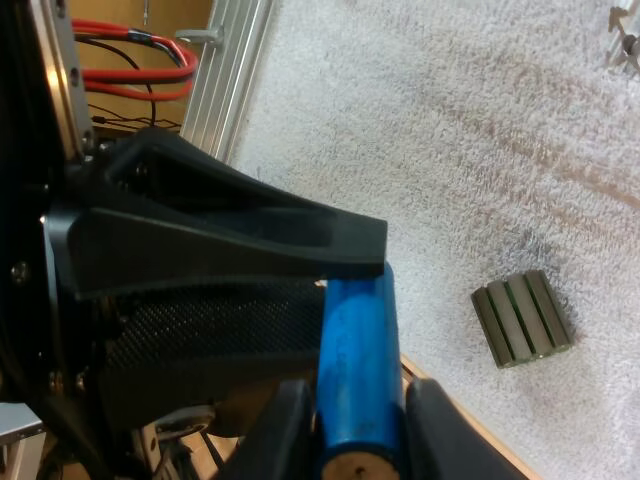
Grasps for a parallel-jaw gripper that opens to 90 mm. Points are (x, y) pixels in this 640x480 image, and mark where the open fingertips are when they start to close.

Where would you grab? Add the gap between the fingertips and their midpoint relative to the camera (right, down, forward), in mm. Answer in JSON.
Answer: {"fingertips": [[473, 286], [610, 356]], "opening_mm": 83, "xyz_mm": [109, 36, 321]}

